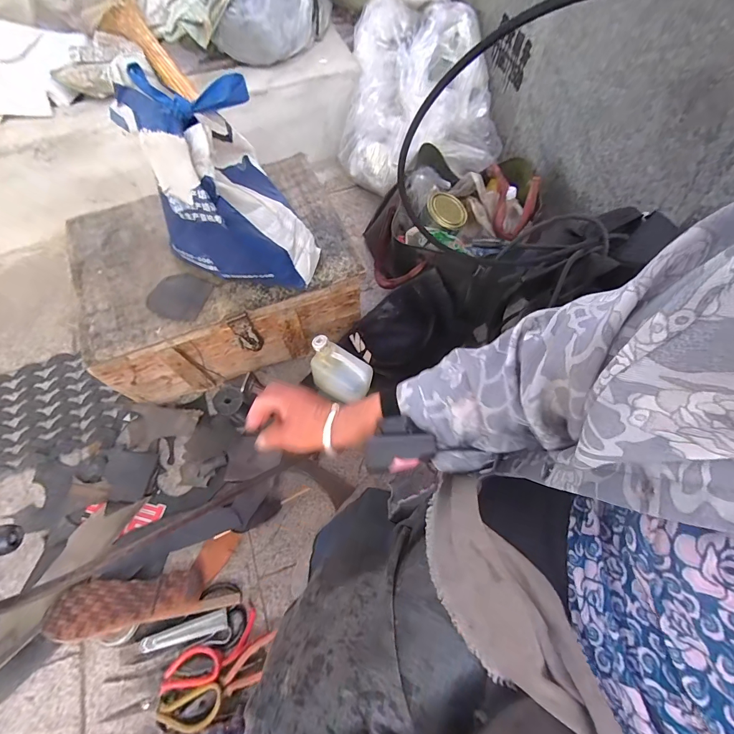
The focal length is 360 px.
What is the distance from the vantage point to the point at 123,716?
54.6 cm

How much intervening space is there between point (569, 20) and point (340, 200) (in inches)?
22.54

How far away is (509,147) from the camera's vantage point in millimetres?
880

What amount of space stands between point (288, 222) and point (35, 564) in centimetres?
73.1

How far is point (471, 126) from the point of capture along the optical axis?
0.826 m

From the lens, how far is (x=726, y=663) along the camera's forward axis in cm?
17.9

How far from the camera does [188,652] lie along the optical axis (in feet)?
1.878

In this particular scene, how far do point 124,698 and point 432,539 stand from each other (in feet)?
1.982

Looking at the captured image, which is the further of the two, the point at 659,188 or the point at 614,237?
the point at 659,188

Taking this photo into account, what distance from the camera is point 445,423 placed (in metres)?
0.346

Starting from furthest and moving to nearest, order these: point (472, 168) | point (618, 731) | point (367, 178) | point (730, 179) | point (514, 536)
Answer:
1. point (367, 178)
2. point (472, 168)
3. point (730, 179)
4. point (514, 536)
5. point (618, 731)

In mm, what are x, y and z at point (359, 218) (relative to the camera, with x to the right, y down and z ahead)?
(-19, -396, 973)

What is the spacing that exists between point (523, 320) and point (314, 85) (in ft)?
2.713

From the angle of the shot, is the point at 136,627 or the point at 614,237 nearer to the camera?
the point at 614,237

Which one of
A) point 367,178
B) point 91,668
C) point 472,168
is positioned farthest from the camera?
point 367,178

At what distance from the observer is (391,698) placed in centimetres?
25.1

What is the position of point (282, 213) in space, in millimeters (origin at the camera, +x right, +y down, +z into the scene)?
(-129, -235, 559)

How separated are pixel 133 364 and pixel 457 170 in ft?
2.659

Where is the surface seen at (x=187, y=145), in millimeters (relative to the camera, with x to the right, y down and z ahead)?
(-216, -266, 437)

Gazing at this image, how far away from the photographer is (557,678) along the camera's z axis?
25.0 centimetres

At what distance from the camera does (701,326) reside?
15.5 cm

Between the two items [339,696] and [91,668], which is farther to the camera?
[91,668]

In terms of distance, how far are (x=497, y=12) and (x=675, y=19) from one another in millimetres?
400
